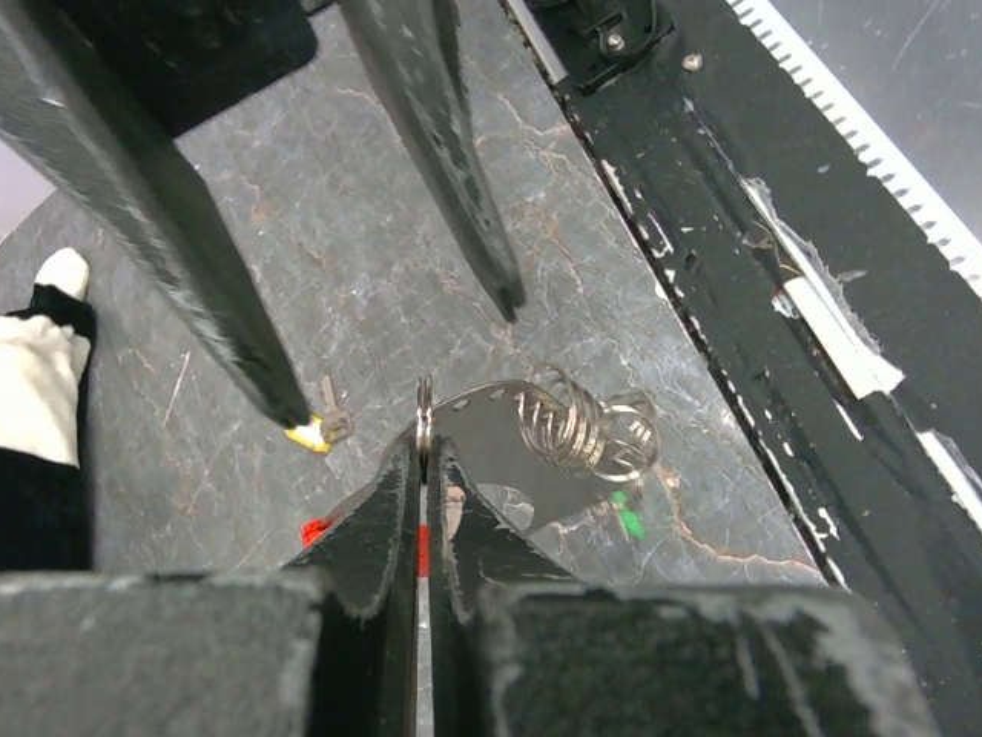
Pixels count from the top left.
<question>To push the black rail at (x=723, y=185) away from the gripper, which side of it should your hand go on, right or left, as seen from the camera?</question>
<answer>left</answer>
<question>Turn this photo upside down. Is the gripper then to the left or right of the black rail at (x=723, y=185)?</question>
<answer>right</answer>
